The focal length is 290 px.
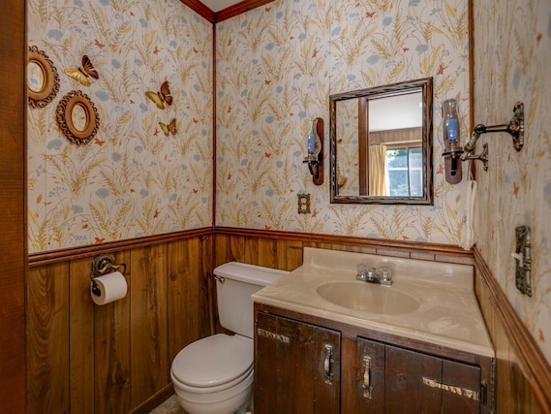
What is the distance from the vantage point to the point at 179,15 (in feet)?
5.83

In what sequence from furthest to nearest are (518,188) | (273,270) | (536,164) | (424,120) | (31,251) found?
(273,270) > (424,120) > (31,251) > (518,188) > (536,164)

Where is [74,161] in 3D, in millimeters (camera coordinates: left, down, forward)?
(918, -207, 1274)

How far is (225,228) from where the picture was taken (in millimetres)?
2047

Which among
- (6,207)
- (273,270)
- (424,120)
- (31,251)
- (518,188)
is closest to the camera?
(6,207)

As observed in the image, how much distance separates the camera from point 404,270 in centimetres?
149

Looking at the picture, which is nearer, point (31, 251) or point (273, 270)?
point (31, 251)

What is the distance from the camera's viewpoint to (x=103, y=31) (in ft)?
4.49

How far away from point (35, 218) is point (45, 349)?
56cm

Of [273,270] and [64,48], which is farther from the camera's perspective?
[273,270]

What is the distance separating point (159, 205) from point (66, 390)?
3.19 feet

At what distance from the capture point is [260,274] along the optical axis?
174 cm

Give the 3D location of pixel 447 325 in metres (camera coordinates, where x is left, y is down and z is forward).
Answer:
(-0.59, 0.41, 1.02)

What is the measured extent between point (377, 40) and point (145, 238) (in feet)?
5.43

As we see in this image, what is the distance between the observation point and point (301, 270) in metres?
1.65

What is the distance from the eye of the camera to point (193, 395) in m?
1.31

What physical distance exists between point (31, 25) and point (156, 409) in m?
1.99

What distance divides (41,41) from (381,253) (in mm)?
1824

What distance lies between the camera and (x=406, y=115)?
59.2 inches

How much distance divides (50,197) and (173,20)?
1.27 m

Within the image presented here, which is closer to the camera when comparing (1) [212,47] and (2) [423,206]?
(2) [423,206]

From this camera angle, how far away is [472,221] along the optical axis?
125 cm

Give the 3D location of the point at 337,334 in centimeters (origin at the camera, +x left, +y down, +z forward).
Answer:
(-23, 48, 110)
